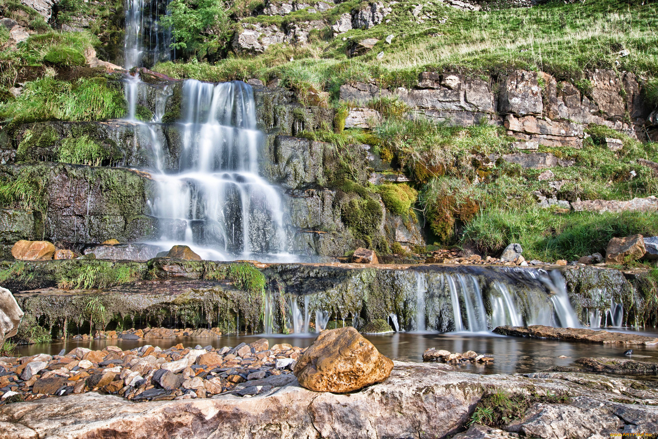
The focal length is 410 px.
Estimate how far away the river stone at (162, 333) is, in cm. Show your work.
Endpoints: (144, 335), (176, 335)
Physical size ≈ 40.1 cm
Apparent size = 176 − 144 = 32 px
Distance = focal length × physical size / apparent size = 410 × 40.1 / 32 = 513.8 cm
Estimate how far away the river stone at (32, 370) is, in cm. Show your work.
Endpoints: (21, 378), (45, 361)
Physical size ≈ 21.3 cm
Apparent size = √((45 − 21)² + (378 − 361)²) = 29 px
Distance = focal length × physical size / apparent size = 410 × 21.3 / 29 = 301.1 cm
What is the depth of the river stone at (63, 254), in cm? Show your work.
Endpoints: (53, 255), (74, 254)
Physical size ≈ 35.1 cm
Apparent size = √((74 − 53)² + (255 − 254)²) = 21 px
Distance = focal length × physical size / apparent size = 410 × 35.1 / 21 = 685.3 cm
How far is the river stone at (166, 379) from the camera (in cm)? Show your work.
Endpoints: (154, 373), (180, 386)
Physical size ≈ 19.2 cm
Apparent size = √((180 − 154)² + (386 − 373)²) = 29 px
Distance = focal length × physical size / apparent size = 410 × 19.2 / 29 = 271.4 cm
